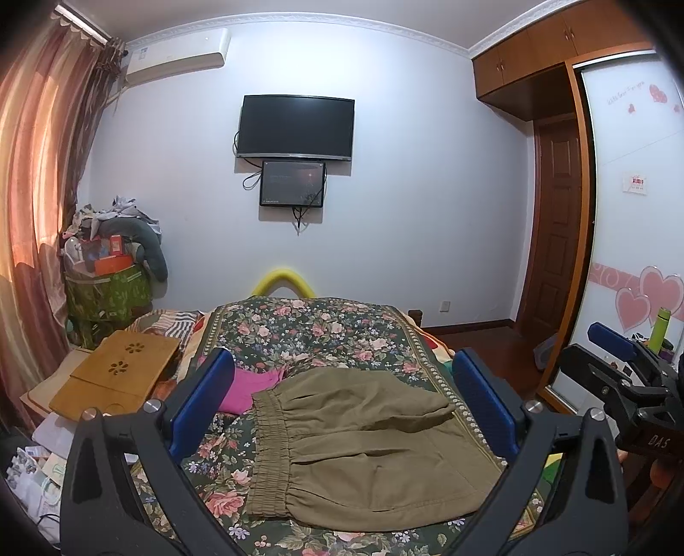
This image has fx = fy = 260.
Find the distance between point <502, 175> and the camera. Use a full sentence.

Point <502, 175> appears at a camera distance of 1.86 meters.

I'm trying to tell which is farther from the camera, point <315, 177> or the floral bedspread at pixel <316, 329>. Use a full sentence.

Measured from the camera, the farther of point <315, 177> and the floral bedspread at pixel <316, 329> is point <315, 177>.

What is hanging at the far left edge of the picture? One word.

Curtain

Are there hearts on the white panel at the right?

Yes, the white panel has pink hearts on it.

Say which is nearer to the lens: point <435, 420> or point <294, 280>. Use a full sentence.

Comparing point <435, 420> with point <294, 280>, the nearer to the camera is point <435, 420>.

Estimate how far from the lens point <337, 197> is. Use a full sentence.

Point <337, 197> appears at a camera distance of 1.67 meters.

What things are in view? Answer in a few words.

Bed, clothing, screens, air conditioner, curtain, cabinets, door, gripper

